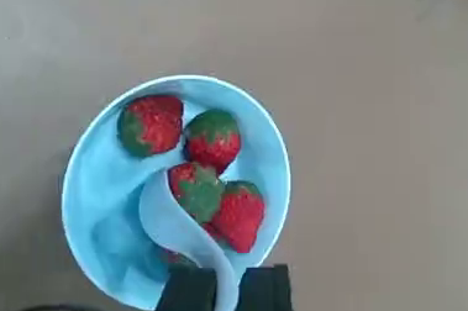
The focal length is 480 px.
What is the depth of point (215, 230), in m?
0.26
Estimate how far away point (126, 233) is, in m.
0.26
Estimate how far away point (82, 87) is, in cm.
25.5
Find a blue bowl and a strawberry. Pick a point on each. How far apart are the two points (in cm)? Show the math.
Blue bowl: pixel (98, 196), depth ≈ 25.2 cm
Strawberry: pixel (196, 190), depth ≈ 24.5 cm
Difference across the image ≈ 5.3 cm
Depth difference = 25.2 − 24.5 = 0.7 cm
Straight-line distance = √(difference across the image² + depth difference²) = √(5.3² + 0.7²) = 5.3 cm
